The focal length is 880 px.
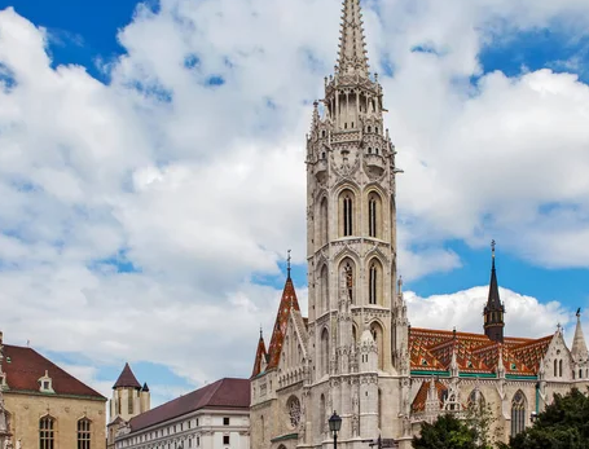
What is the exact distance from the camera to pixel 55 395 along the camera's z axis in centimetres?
6997

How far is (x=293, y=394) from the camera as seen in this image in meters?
76.0

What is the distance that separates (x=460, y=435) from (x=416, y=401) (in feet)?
46.9

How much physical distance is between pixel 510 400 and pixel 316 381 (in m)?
17.6

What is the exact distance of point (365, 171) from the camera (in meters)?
73.6

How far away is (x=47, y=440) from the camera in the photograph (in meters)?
68.8

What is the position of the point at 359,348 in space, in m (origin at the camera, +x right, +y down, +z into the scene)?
(4.99, 9.57, 68.02)

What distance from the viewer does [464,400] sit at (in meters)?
73.7

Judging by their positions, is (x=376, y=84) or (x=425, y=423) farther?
(x=376, y=84)

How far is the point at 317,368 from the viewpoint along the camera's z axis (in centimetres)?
7172

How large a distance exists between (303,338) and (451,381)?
13.0 metres

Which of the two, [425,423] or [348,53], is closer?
[425,423]

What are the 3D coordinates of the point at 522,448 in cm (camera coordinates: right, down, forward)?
(1193, 1172, 4612)

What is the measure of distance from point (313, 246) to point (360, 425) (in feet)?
54.7

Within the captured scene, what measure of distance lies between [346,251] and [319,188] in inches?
263

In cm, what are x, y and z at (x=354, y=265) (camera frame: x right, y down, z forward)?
(485, 337, 7187)

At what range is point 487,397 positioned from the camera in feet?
246

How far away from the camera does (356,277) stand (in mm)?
71428

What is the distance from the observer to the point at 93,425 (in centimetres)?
7174

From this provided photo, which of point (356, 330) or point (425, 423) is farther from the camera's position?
point (356, 330)

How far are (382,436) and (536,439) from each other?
2373 cm
